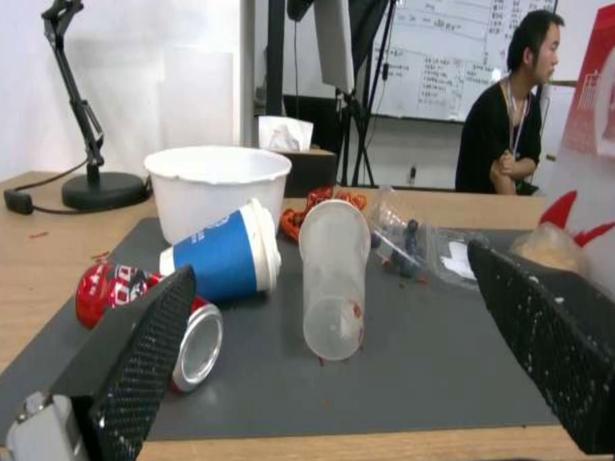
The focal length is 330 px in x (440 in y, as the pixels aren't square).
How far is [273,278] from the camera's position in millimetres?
367

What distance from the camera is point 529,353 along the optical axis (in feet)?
0.30

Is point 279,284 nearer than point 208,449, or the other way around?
point 208,449

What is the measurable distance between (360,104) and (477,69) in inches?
47.11

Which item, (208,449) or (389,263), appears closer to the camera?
(208,449)

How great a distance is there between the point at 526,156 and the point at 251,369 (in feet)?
7.05

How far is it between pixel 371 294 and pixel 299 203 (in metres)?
0.34

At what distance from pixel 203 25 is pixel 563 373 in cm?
81.1

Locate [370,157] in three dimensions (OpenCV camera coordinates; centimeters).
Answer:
(55.7, -48.7, 294.6)

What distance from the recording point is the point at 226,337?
1.090ft

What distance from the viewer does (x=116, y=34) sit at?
0.71m

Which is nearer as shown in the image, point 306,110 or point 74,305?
point 74,305

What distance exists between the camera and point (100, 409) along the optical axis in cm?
6.5

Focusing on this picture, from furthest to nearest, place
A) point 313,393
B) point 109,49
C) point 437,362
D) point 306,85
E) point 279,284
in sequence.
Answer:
point 306,85 > point 109,49 > point 279,284 > point 437,362 > point 313,393

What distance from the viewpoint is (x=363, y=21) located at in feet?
4.34

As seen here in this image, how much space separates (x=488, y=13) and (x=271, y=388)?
9.723ft

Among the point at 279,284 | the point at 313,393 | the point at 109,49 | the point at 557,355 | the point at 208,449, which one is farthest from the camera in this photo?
the point at 109,49

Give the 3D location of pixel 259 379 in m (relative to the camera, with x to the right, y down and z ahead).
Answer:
(-0.043, 0.099, 0.289)

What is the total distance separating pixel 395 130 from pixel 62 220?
8.907ft

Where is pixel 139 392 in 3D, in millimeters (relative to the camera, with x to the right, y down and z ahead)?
(-41, 30, 79)

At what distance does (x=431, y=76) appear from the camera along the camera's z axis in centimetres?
259.4

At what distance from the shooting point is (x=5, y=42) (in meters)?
0.69

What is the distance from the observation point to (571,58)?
276.9 cm
